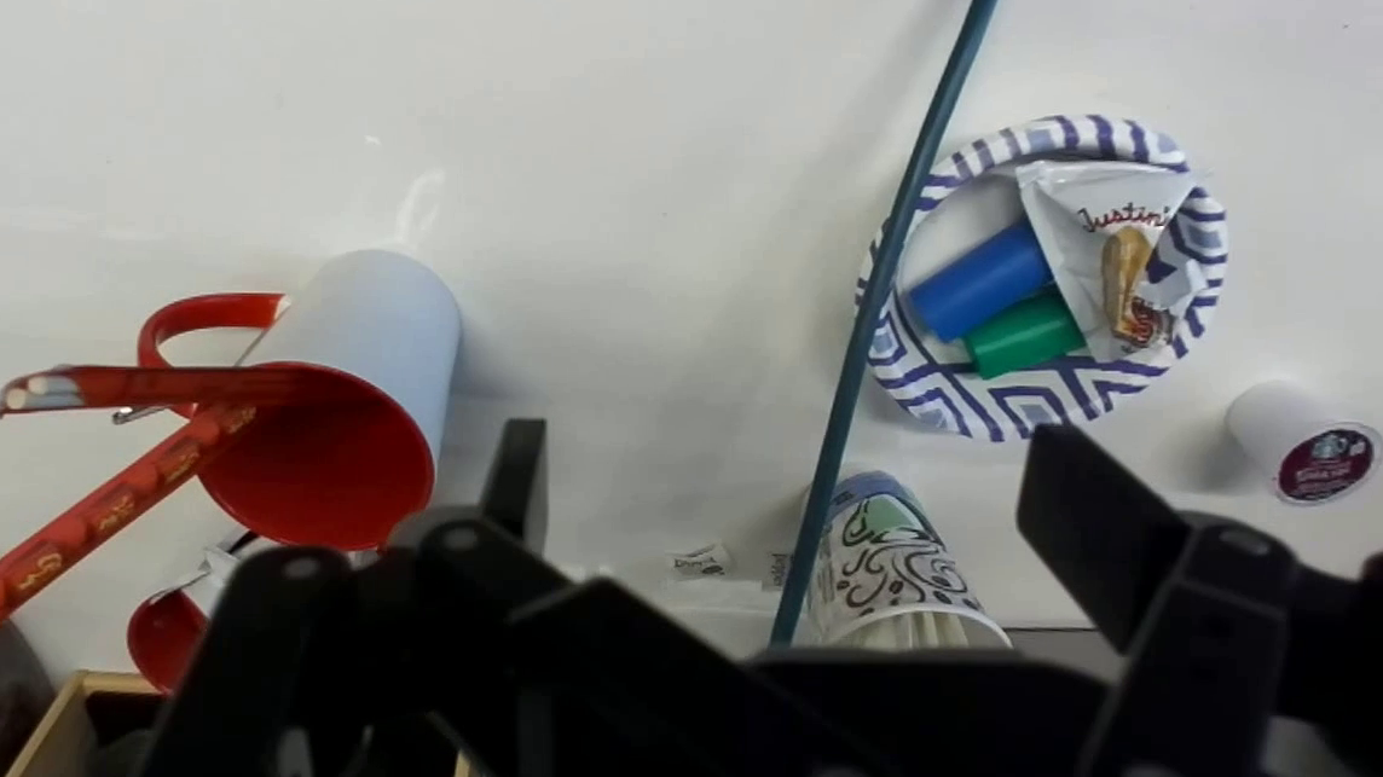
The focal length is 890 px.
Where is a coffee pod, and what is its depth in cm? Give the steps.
Location: (1305, 442)
Opposite edges: (1271, 488), (1327, 400)
Size in pixels = sqrt((1327 - 1271)^2 + (488 - 400)^2) = 104 px
Real size: about 4.9 cm
Distance = focal length * real size / size in pixels = 890 * 4.9 / 104 = 41.9 cm
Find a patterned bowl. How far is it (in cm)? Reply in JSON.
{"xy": [997, 407], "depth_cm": 41.1}
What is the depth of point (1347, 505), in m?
0.469
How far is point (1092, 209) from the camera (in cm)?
34.5
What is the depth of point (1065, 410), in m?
0.404
